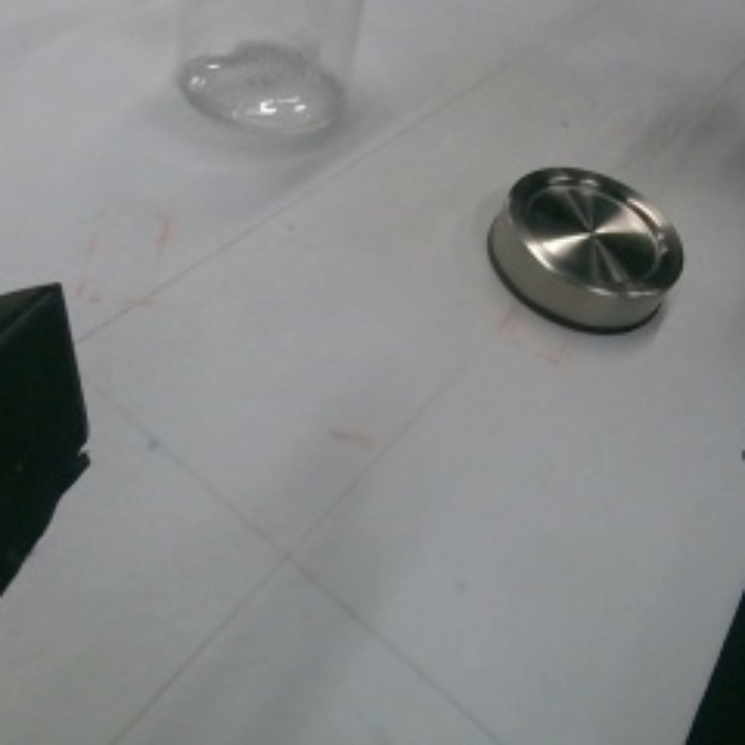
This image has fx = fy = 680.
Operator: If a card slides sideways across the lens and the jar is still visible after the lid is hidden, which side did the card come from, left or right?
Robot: Right
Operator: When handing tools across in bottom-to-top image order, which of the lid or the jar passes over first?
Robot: The lid
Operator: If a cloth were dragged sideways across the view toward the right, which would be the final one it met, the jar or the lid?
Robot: The lid
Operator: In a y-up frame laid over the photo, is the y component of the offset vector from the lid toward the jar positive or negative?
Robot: Positive
